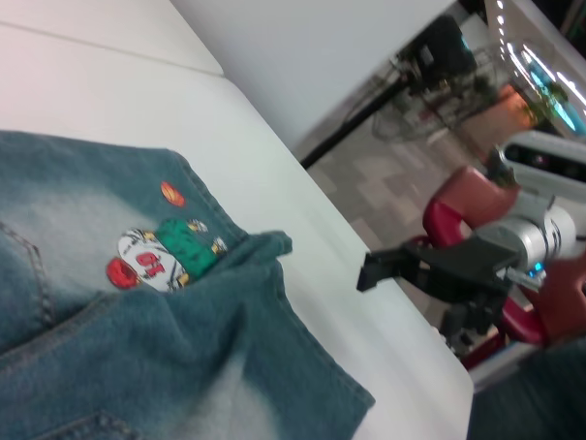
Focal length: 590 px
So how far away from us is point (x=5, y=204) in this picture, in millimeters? Roughly 332 mm.
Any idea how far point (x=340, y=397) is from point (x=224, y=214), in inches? It comes to 7.7 in.
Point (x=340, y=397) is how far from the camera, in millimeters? It's about 449 mm away.
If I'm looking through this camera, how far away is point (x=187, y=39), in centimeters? Point (x=187, y=39) sits about 87.7 cm away.
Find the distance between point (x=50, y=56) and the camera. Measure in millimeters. Close to 530 mm.
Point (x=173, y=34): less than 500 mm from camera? no
